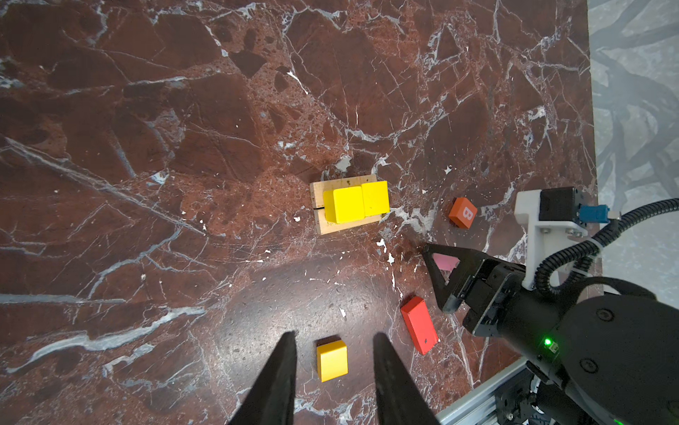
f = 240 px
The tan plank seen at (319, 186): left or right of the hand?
Left
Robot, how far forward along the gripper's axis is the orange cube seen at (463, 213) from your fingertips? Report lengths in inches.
Roughly 8.8 in
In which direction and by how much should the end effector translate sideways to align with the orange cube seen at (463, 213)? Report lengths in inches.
Right 6.8 in
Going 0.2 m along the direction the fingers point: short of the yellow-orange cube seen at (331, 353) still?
No
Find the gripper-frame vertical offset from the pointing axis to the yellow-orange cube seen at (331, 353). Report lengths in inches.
Down 6.0 in
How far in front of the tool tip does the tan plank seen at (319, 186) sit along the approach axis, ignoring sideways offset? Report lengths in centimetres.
Roughly 16.8 cm
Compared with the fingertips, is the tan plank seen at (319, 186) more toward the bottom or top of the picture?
Top
